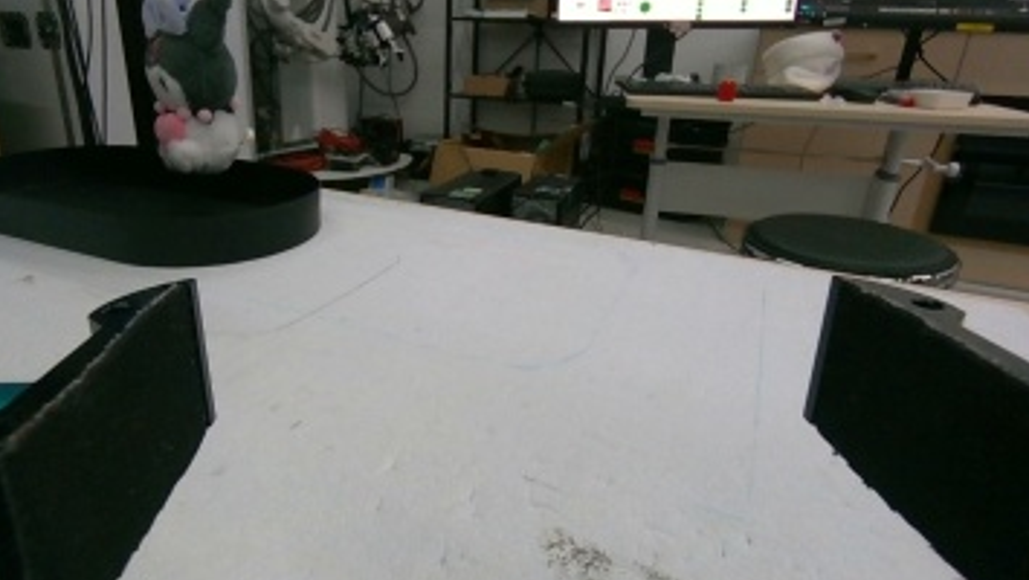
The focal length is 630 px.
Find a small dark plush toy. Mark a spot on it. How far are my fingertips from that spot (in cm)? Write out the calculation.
Where the fingertips would meet: pixel (490, 314), depth ≈ 11.2 cm
Small dark plush toy: pixel (189, 65), depth ≈ 42.0 cm
Ahead = object depth - fingertip depth = 42.0 - 11.2 = 30.8 cm
Right of the fingertips ≈ -17.6 cm
Down from the fingertips ≈ -14.8 cm
Distance = √(ahead² + right² + down²) = √(30.8² + (-17.6)² + (-14.8)²) = 38.4 cm
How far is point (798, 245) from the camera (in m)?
1.020
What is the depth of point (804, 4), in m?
1.498
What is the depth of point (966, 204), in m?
2.009
